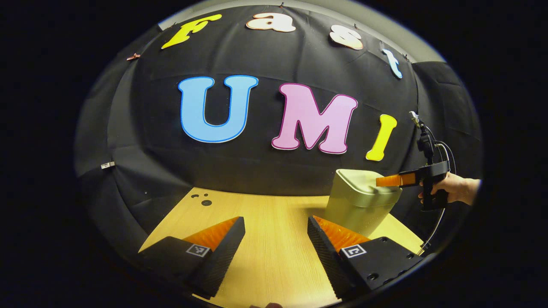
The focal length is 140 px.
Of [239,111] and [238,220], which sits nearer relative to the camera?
[238,220]

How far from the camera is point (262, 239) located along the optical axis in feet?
1.338

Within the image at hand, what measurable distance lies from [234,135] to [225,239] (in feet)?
1.532

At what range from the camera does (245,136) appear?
1.714 ft

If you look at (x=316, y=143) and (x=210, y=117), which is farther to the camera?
(x=316, y=143)

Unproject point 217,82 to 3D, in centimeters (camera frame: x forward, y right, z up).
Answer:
(40.6, -21.4, 31.7)

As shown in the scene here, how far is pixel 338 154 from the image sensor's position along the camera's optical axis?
1.956 ft

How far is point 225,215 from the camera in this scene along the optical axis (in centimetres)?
51.3

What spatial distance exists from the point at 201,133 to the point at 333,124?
1.784 ft

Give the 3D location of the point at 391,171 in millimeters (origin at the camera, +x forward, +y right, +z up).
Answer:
(690, 806, -109)

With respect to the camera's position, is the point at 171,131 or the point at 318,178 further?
the point at 318,178

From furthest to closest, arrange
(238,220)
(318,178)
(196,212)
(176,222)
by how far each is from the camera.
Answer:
(318,178) > (196,212) > (176,222) > (238,220)

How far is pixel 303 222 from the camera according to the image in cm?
51.8

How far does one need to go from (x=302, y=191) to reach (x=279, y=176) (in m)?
0.171

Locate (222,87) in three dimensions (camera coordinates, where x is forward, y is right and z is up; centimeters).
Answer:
(41.8, -19.5, 29.3)

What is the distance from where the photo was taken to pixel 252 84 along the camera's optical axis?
427 mm

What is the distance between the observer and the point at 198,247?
0.206 feet

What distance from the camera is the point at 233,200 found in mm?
634

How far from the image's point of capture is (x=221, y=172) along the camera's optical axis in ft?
1.963

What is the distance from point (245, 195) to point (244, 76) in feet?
2.086

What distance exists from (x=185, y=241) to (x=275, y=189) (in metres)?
0.618

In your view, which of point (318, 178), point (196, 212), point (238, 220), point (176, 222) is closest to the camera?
point (238, 220)

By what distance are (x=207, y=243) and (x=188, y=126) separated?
0.529 metres
